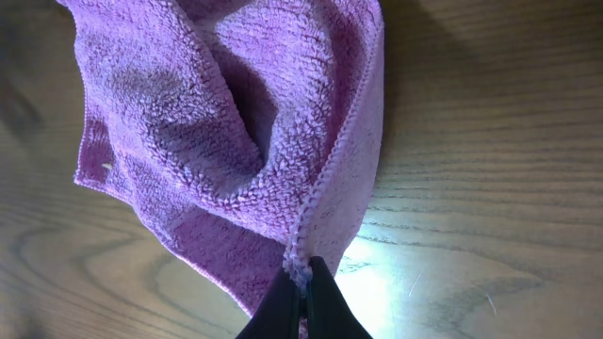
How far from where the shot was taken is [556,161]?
14.0cm

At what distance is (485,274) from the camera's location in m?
0.163

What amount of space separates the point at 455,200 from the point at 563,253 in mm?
54

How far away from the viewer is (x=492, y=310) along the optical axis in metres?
0.165

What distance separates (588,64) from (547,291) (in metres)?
0.109

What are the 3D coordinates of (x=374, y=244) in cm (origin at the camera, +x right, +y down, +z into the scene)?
(4.5, 4.6, 18.3)

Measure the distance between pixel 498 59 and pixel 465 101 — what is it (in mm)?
22

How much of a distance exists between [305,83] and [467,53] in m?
0.079

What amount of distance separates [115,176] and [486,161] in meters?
0.243

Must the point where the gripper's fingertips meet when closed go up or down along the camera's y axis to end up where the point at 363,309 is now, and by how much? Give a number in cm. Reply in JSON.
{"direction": "down", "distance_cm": 5.6}

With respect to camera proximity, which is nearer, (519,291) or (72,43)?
(519,291)

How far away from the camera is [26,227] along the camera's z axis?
1.082ft

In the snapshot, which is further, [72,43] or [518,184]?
[72,43]

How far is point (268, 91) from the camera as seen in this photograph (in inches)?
6.40

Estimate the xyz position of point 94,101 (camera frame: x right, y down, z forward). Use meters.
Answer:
(-0.135, -0.044, 0.200)

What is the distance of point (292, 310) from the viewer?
0.065m

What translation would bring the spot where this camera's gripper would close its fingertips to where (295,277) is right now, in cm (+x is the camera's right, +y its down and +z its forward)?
(-0.1, -0.7, -1.5)

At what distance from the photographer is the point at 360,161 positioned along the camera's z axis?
0.435ft

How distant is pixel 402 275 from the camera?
18.0 cm

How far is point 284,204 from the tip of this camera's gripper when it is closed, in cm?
5.3

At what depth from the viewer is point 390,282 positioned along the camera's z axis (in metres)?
0.184

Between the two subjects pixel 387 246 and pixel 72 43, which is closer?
pixel 387 246

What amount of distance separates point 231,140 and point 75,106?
18.0 cm

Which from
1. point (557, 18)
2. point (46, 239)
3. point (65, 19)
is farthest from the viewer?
point (46, 239)

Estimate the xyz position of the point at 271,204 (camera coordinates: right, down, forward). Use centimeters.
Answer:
(-1.3, 1.7, 14.6)

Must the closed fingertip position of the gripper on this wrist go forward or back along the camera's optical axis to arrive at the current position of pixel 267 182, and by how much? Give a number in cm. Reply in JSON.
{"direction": "forward", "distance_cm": 5.0}

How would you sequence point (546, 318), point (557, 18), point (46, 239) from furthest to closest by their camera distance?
point (46, 239), point (546, 318), point (557, 18)
